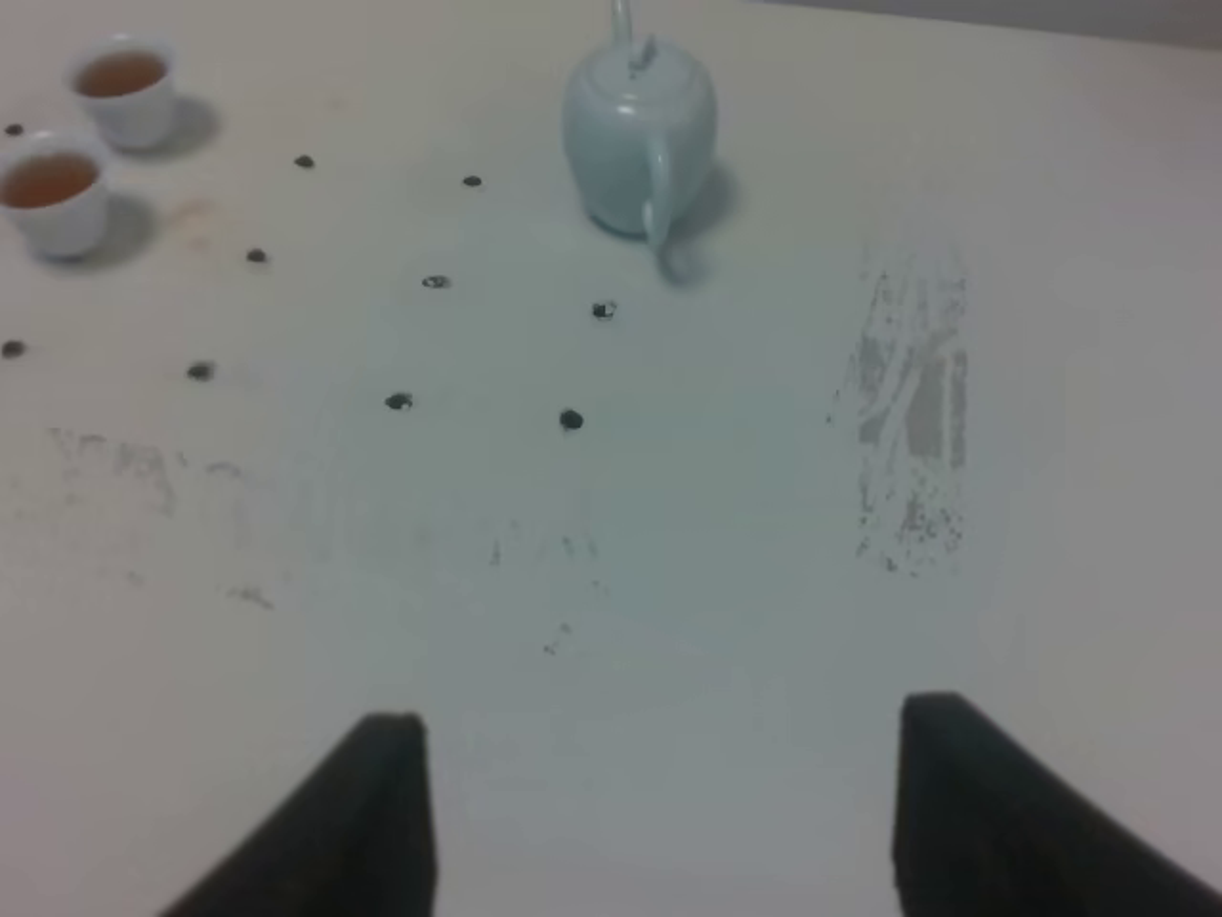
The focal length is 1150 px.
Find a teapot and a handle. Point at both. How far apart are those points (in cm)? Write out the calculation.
Teapot: pixel (638, 123), depth ≈ 48.8 cm
Handle: pixel (655, 214), depth ≈ 50.7 cm
Offset in the image plane ≈ 3.5 cm
Depth offset = 50.7 - 48.8 = 1.9 cm
Distance = √(offset in the image plane² + depth offset²) = √(3.5² + 1.9²) = 4.0 cm
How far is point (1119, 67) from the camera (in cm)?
63.3
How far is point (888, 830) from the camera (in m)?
0.354
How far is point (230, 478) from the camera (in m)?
0.451
